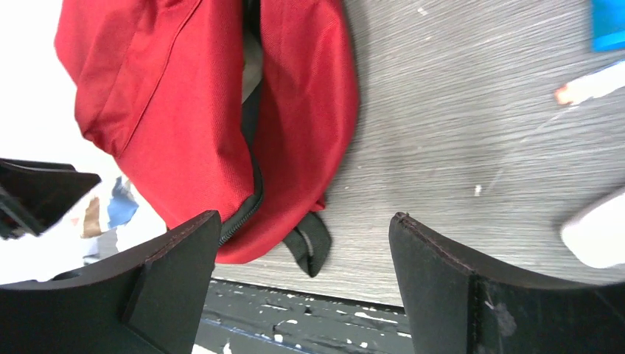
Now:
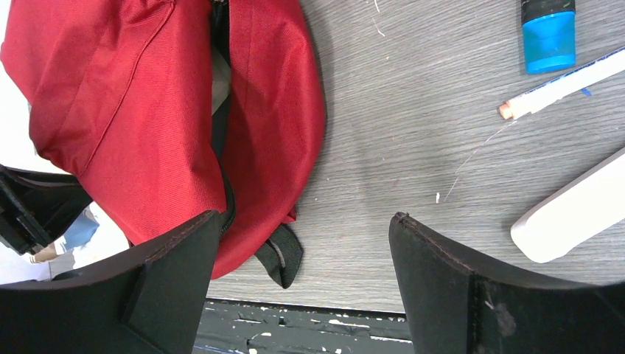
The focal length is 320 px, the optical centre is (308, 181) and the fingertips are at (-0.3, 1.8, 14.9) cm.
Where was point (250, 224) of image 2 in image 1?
[278, 211]
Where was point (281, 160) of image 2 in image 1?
[311, 147]
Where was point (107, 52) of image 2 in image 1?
[144, 36]
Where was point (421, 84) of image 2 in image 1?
[464, 66]
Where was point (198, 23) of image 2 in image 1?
[230, 5]
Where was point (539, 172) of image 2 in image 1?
[600, 165]
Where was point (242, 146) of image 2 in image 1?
[274, 131]
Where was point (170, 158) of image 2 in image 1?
[201, 143]
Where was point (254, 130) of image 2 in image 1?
[285, 116]
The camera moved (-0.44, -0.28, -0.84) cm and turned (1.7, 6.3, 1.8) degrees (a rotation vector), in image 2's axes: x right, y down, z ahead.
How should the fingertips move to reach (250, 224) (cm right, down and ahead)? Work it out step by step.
Same point in image 1: (278, 211)
Lens distortion: small
Corrected for the turn = (278, 211) rotated by (-1.7, -6.3, -1.8) degrees = (243, 223)
Shift in x = 243 - 250 = -7 px, too small to triangulate
Depth ≈ 27.2 cm
Right of the camera = (x - centre x) * depth / focal length = (250 - 308) * 27.2 / 320 = -4.9 cm
Down from the camera = (y - centre y) * depth / focal length = (224 - 181) * 27.2 / 320 = 3.7 cm
Offset = (right, down, depth) - fingertips = (-4.9, 3.7, 27.2) - (-0.3, 1.8, 14.9) = (-4.6, 1.9, 12.3) cm
Is that point where the fingertips would close? no
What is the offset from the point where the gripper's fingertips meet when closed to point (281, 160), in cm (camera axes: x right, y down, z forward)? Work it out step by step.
Same point in image 1: (311, 147)
Lens distortion: small
Corrected for the turn = (311, 147) rotated by (-1.7, -6.3, -1.8) degrees = (275, 157)
Shift in x = 275 - 281 = -6 px, too small to triangulate
Depth ≈ 27.6 cm
Right of the camera = (x - centre x) * depth / focal length = (281 - 308) * 27.6 / 320 = -2.3 cm
Down from the camera = (y - centre y) * depth / focal length = (160 - 181) * 27.6 / 320 = -1.8 cm
Offset = (right, down, depth) - fingertips = (-2.3, -1.8, 27.6) - (-0.3, 1.8, 14.9) = (-2.0, -3.6, 12.7) cm
Is that point where the fingertips would close? no
